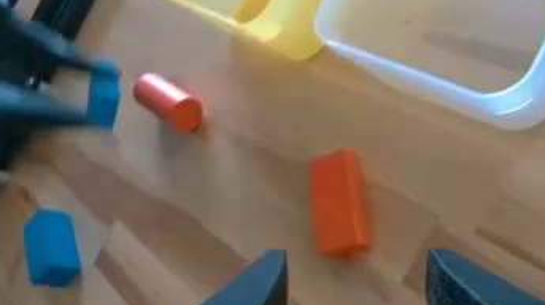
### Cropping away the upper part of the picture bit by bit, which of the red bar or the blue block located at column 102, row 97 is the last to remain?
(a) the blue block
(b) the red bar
b

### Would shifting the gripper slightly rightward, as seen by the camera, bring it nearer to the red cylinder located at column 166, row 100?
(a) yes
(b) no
b

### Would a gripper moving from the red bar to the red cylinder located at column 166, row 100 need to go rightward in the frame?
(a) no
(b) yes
a

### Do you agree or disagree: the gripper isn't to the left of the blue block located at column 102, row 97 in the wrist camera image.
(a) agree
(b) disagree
a

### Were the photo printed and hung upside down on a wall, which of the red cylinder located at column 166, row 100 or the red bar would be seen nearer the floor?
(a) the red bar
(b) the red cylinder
b

